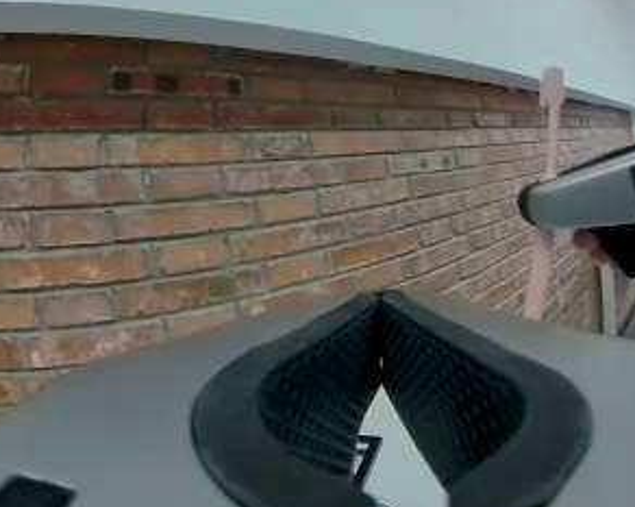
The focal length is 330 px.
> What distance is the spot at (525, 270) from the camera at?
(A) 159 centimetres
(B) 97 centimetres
(B)
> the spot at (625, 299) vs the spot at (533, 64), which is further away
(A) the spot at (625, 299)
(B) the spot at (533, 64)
(A)
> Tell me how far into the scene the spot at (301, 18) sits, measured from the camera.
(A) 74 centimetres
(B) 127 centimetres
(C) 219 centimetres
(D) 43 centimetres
(D)
